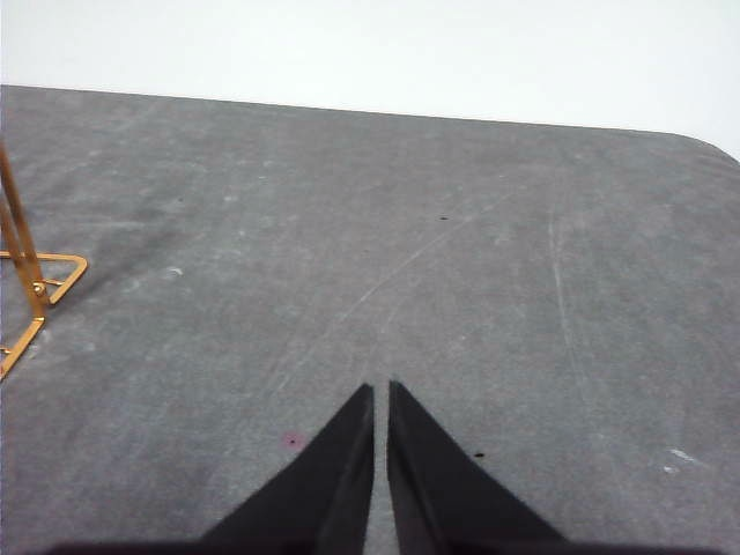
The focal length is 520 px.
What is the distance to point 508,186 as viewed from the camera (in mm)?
523

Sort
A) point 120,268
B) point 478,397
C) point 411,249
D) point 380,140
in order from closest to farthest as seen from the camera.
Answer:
point 478,397 < point 120,268 < point 411,249 < point 380,140

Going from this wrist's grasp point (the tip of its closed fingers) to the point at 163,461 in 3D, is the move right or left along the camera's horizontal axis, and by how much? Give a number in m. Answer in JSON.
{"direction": "left", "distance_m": 0.098}

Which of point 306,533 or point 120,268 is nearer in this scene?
point 306,533

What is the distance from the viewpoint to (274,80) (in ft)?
2.16

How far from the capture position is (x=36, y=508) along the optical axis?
0.702 feet

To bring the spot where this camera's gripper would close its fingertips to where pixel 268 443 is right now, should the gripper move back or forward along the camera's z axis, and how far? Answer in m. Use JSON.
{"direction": "forward", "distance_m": 0.126}

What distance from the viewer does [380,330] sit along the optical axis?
324 millimetres

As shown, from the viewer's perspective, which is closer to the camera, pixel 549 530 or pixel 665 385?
pixel 549 530

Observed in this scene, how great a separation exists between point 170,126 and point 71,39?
0.612 ft

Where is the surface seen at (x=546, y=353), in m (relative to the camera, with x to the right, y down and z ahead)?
(0.102, 0.047, 0.319)

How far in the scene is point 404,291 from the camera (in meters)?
0.36

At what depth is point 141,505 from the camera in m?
0.22

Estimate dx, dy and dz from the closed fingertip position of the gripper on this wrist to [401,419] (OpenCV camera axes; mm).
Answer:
(3, -2, -22)

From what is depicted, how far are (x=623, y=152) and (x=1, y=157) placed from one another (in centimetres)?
61.9

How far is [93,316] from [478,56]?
53.3 cm

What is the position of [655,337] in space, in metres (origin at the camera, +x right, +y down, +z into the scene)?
(0.179, 0.040, 0.340)

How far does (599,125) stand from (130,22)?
600 millimetres

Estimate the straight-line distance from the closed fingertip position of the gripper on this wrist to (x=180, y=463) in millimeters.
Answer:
155

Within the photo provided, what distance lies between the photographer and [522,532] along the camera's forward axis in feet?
0.22

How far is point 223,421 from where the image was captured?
258 millimetres

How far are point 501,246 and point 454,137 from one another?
10.24 inches

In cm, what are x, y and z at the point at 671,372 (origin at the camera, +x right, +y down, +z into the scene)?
(17.4, 5.8, 31.3)

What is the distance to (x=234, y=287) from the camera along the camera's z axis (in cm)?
34.8

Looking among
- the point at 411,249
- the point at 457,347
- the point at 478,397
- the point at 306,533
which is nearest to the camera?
the point at 306,533

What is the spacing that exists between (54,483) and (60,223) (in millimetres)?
239

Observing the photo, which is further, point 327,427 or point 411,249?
point 411,249
